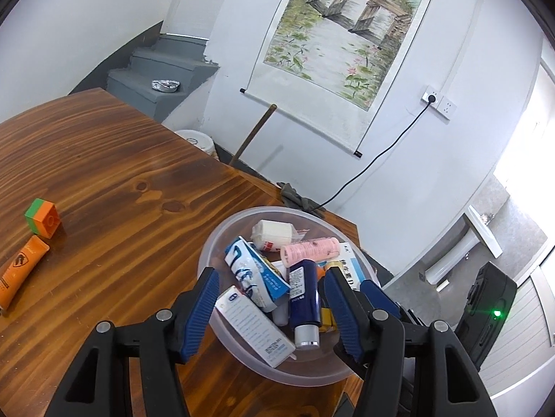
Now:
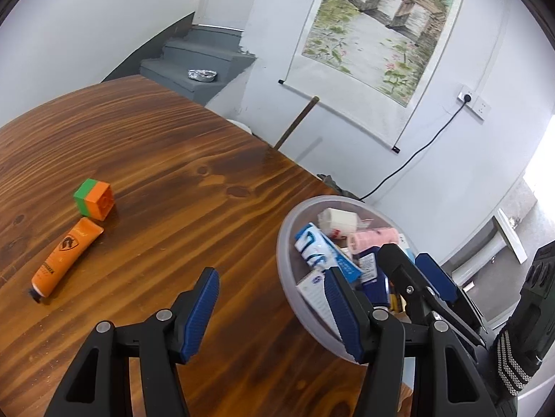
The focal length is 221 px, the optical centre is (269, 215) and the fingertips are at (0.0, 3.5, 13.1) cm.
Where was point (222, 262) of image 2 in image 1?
[151, 278]
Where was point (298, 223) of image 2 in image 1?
[228, 237]
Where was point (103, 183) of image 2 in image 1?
[48, 203]
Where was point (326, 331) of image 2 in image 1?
[244, 350]
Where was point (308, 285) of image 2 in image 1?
[225, 303]
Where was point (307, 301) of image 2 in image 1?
[225, 318]
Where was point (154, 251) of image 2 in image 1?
[91, 267]
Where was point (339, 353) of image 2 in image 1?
[265, 374]
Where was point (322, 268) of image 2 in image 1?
[248, 283]
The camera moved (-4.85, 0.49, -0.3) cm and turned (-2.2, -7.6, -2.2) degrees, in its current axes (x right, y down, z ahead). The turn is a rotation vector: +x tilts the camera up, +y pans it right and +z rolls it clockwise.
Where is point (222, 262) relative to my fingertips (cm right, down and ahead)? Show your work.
Same point in image 1: (151, 278)
Lens distortion: too large to triangulate
Depth ≈ 21.6 cm
Right of the camera ≈ -4.8 cm
Down from the camera ≈ 4.8 cm
Offset = (right, down, depth) − fingertips = (-4.8, 4.8, 21.6) − (0.0, 3.5, 13.1) = (-4.8, 1.3, 8.5) cm
Would closing now pinch that exact spot? no
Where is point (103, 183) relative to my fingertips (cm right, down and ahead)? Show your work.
Same point in image 1: (48, 203)
Lens distortion: too large to triangulate
Depth ≈ 19.4 cm
Right of the camera ≈ -18.6 cm
Down from the camera ≈ -3.5 cm
Offset = (right, down, depth) − fingertips = (-18.6, -3.5, 19.4) − (0.0, 3.5, 13.1) = (-18.6, -7.0, 6.3) cm
Would closing now pinch that exact spot? no
